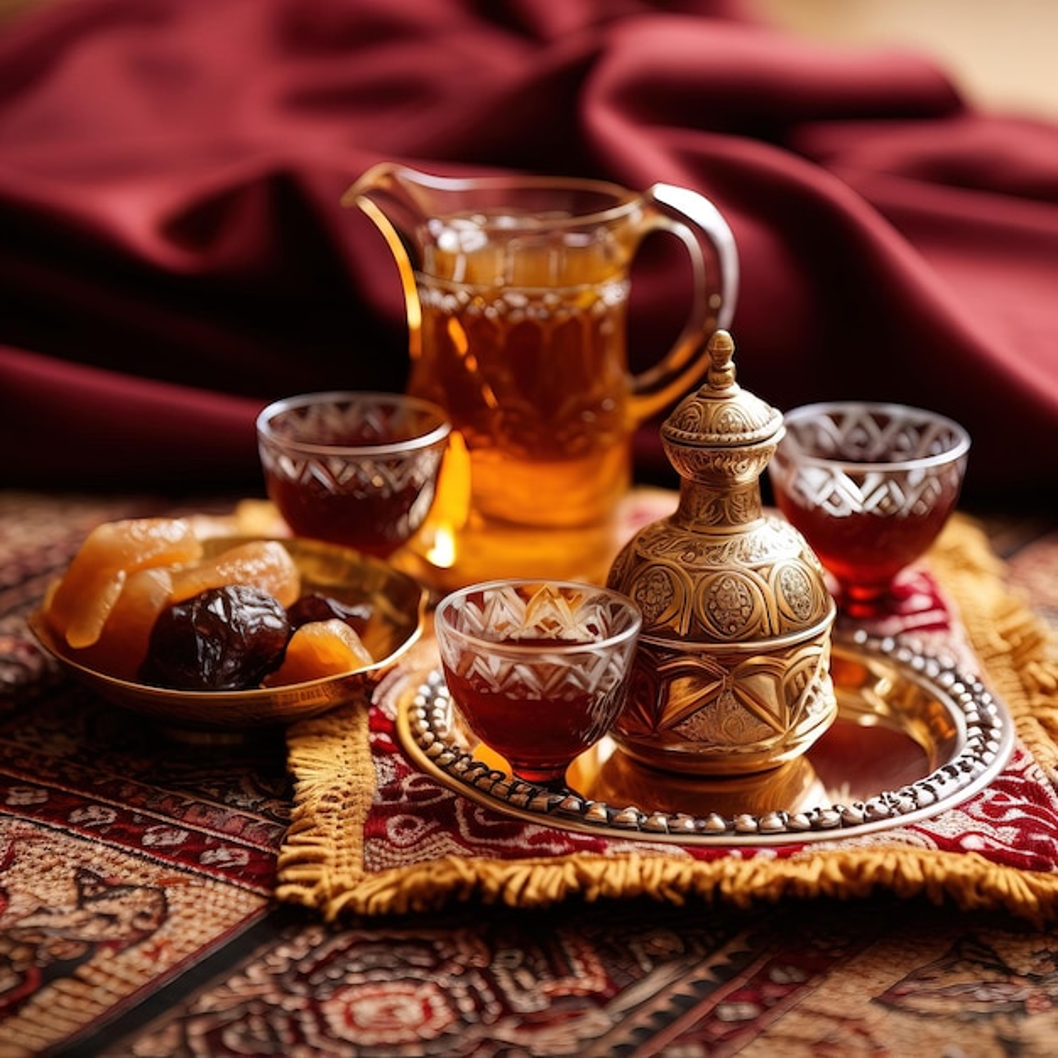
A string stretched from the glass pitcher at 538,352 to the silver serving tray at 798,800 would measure 9.6 in.
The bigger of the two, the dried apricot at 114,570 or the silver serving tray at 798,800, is the silver serving tray.
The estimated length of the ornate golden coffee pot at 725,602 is 5.8 in.
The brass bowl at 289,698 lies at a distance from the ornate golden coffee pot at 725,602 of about 6.1 in.
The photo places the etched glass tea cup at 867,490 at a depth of 37.2 in.
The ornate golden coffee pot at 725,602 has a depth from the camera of 31.4 in.
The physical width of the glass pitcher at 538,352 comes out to 6.3 in.
